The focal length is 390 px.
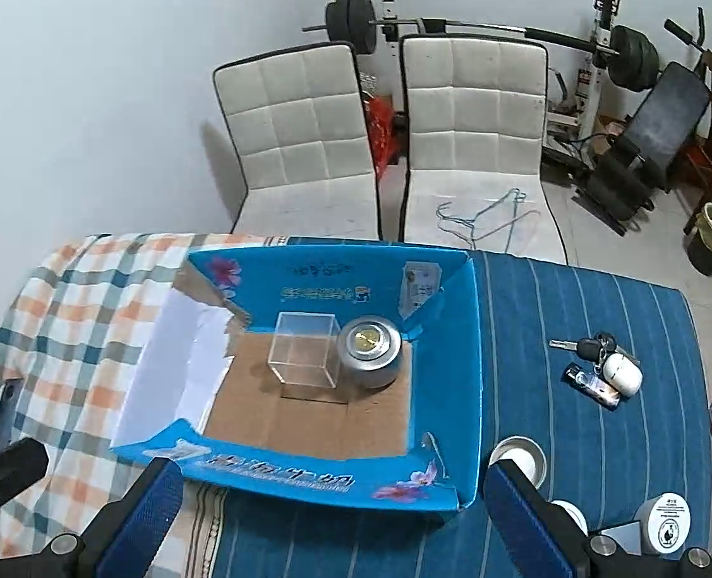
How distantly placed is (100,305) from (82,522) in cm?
35.3

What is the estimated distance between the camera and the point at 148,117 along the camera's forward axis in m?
0.879

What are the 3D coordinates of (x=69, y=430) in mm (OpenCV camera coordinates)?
(-425, 194, 433)

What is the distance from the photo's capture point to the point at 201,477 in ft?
0.909

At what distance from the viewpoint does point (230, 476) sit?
290 mm

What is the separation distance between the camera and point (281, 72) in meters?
0.926

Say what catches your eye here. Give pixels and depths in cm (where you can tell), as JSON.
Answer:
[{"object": "clear plastic cube", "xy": [304, 349]}, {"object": "silver round tin", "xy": [372, 351], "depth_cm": 38.8}, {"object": "open blue cardboard box", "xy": [452, 359], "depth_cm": 35.2}, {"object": "small dark tube", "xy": [591, 385], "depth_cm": 38.4}, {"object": "round lid", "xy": [519, 454]}, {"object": "white round jar", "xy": [666, 522]}]

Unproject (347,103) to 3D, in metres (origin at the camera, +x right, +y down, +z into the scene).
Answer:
(-0.015, -0.510, 0.979)

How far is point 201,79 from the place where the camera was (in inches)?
41.91

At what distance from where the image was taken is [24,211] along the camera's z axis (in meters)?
0.557

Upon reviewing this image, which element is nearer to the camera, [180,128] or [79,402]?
[79,402]

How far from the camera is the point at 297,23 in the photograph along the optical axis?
164.5 centimetres

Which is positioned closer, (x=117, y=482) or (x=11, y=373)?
(x=117, y=482)

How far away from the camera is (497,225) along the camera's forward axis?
947 mm

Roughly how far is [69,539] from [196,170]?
1255 mm

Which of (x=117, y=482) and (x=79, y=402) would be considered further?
(x=79, y=402)

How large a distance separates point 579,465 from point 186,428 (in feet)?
1.482

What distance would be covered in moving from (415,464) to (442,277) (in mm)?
190
